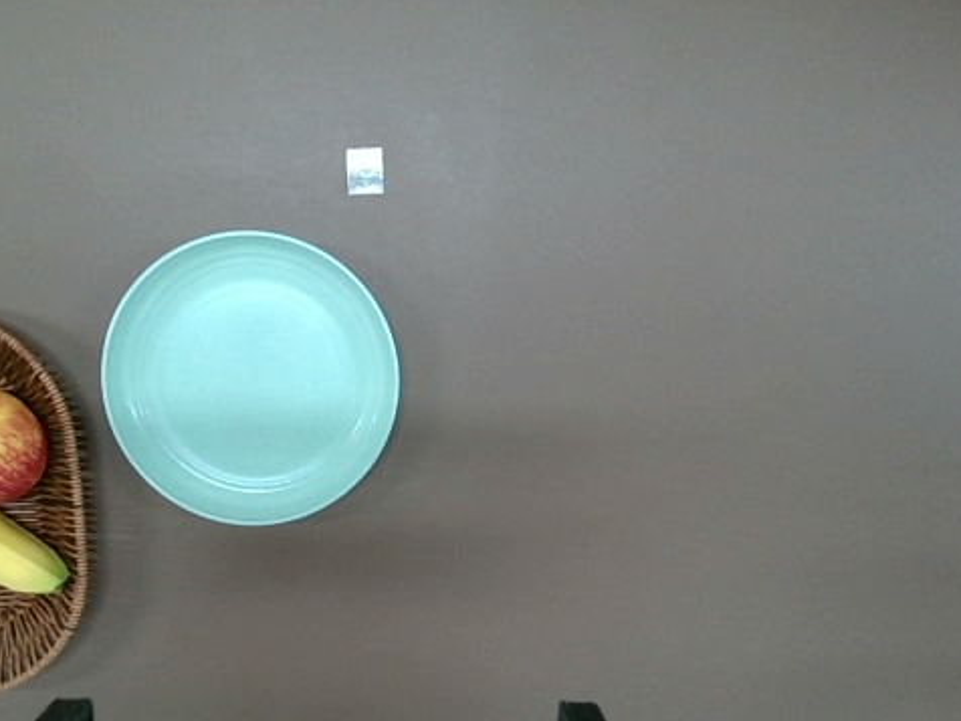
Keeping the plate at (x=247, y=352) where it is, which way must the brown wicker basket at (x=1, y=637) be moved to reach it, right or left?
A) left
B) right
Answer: B)
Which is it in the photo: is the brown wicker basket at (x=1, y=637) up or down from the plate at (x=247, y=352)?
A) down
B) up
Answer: A)
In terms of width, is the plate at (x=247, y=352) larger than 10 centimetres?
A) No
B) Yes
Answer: B)
